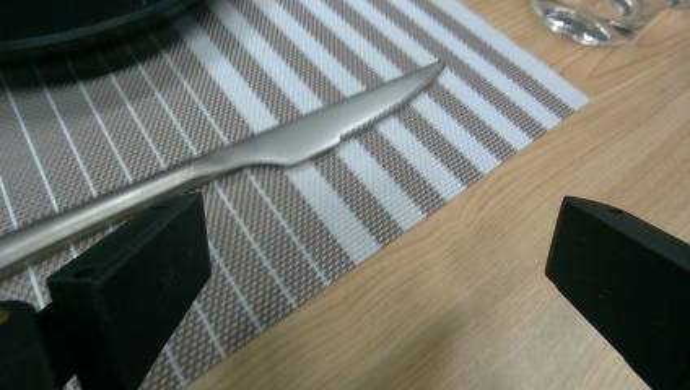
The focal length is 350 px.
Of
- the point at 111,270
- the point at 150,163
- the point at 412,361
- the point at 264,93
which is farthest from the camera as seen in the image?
the point at 264,93

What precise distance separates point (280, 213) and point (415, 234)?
5.1 cm

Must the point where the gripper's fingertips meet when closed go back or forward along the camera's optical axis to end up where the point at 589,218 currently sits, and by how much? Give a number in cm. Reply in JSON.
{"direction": "back", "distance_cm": 3.9}

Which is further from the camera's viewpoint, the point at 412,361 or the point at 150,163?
the point at 150,163

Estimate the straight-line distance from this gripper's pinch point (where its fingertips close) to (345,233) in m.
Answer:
0.021

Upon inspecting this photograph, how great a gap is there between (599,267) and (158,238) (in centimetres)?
9.0

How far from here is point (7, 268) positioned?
111 millimetres

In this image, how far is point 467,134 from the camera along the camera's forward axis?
0.524 feet

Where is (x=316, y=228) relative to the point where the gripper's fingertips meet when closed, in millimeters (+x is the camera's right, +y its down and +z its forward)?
(-20, 5, 17)

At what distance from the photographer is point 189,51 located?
0.173 meters

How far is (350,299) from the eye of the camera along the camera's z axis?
11.9 cm

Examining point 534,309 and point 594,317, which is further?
point 534,309

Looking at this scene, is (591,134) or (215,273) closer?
(215,273)

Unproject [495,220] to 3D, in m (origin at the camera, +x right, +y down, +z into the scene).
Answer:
(0.059, 0.010, 0.139)

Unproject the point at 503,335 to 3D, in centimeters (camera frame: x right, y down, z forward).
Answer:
(5.3, 4.7, 11.7)

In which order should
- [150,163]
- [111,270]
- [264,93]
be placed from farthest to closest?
[264,93] > [150,163] > [111,270]

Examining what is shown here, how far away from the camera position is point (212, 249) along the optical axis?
0.405 feet

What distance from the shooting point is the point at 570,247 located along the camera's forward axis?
0.080 meters

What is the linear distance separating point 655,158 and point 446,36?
4.62 inches

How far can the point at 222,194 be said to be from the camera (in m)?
0.134

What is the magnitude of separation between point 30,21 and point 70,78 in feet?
0.117

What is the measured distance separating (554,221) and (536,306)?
0.038 m

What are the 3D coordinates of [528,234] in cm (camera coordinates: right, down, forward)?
(7.1, 1.5, 13.7)

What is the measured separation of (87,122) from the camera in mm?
146

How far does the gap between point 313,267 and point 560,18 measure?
20.0 centimetres

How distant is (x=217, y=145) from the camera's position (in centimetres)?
14.6

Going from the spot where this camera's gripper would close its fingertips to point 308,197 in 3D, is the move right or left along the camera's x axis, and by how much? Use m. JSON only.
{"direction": "left", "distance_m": 0.024}
